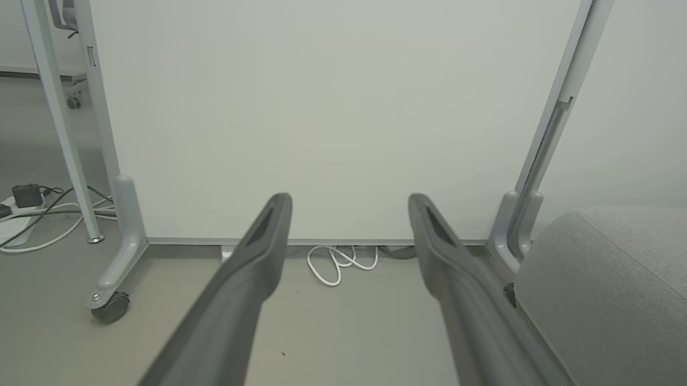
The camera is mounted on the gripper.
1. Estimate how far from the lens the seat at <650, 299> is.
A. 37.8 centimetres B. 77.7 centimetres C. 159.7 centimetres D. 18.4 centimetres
A. 37.8 centimetres
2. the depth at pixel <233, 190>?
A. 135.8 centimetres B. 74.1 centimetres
B. 74.1 centimetres
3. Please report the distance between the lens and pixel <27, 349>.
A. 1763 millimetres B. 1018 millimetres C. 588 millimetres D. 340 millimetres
C. 588 millimetres
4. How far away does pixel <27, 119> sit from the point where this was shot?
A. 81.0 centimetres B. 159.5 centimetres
B. 159.5 centimetres
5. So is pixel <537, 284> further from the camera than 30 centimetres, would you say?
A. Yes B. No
A. Yes
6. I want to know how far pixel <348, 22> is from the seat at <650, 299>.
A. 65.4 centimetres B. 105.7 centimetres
A. 65.4 centimetres
